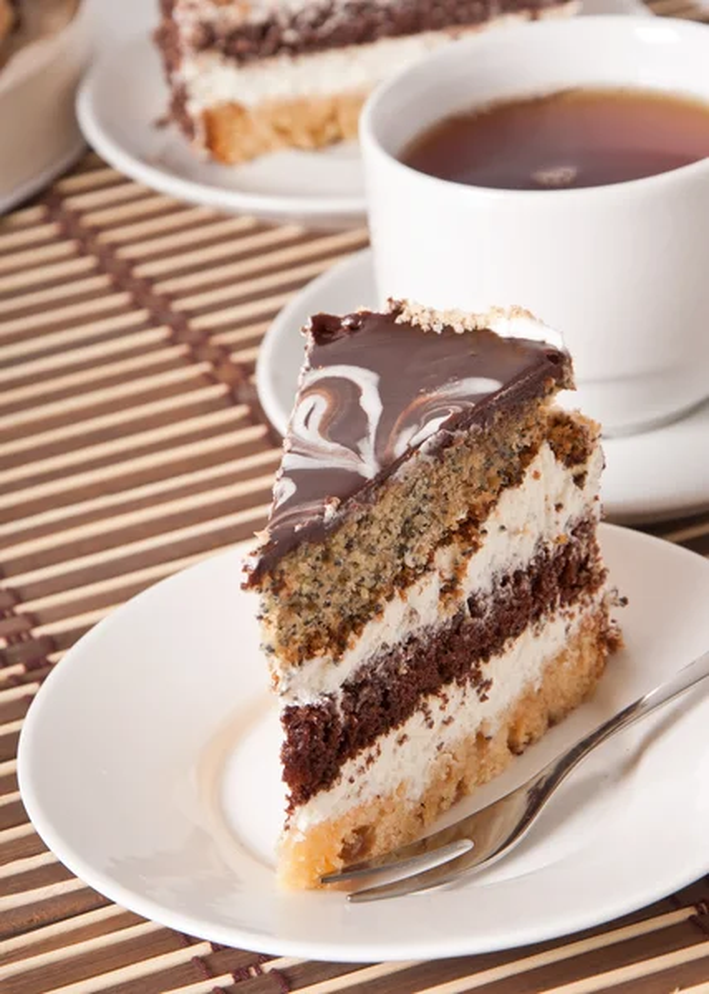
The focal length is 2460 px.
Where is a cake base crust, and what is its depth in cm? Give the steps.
Pixel: (453, 767)
Edge pixels: (287, 887), (612, 648)
Apparent size = sqrt((612 - 287)**2 + (887 - 648)**2) = 403 px
Real size ~ 9.1 cm
Depth = focal length * real size / apparent size = 2460 * 9.1 / 403 = 55.5 cm
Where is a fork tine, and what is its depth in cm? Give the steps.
Pixel: (403, 863)
Edge pixels: (320, 880), (471, 849)
Apparent size = sqrt((471 - 320)**2 + (880 - 849)**2) = 154 px
Real size ~ 3.3 cm
Depth = focal length * real size / apparent size = 2460 * 3.3 / 154 = 52.7 cm
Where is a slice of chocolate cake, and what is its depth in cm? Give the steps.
Pixel: (424, 572)
Edge pixels: (370, 855), (469, 318)
Apparent size = sqrt((469 - 370)**2 + (855 - 318)**2) = 546 px
Real size ~ 12.1 cm
Depth = focal length * real size / apparent size = 2460 * 12.1 / 546 = 54.5 cm
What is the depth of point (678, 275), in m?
0.618
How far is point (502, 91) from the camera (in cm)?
69.2
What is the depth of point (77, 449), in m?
0.695
